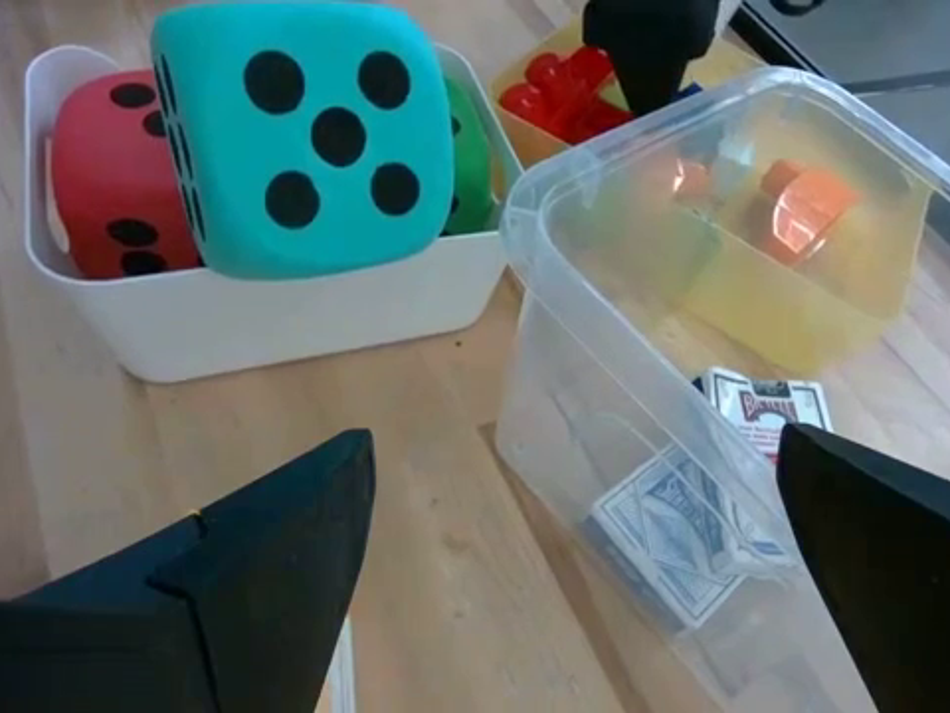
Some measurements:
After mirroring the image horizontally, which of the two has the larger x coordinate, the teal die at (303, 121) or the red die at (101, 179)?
the red die
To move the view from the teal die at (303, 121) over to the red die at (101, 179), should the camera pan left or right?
left
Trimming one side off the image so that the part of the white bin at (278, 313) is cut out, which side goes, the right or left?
left
